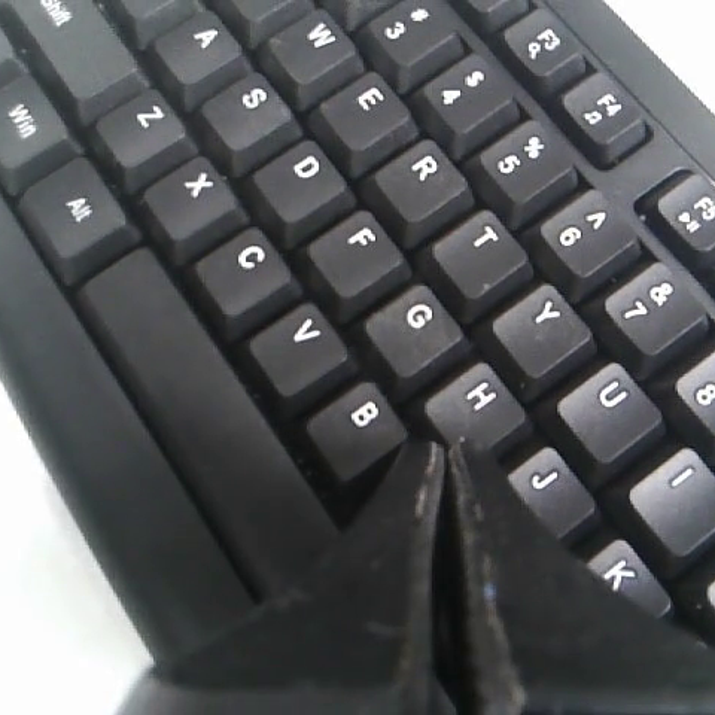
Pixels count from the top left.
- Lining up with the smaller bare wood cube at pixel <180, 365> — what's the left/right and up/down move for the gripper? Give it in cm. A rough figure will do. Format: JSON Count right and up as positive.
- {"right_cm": null, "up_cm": null}
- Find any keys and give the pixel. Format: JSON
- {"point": [407, 224]}
